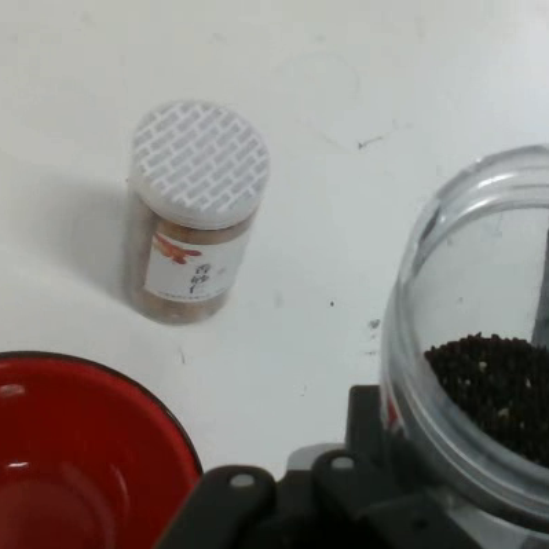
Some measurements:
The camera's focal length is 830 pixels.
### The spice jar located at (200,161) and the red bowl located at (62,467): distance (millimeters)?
Approximately 164 mm

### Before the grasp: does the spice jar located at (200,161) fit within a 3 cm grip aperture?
No

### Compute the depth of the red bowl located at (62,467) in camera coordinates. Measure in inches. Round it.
Approximately 16 in

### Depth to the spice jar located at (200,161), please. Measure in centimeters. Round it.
Approximately 39 cm

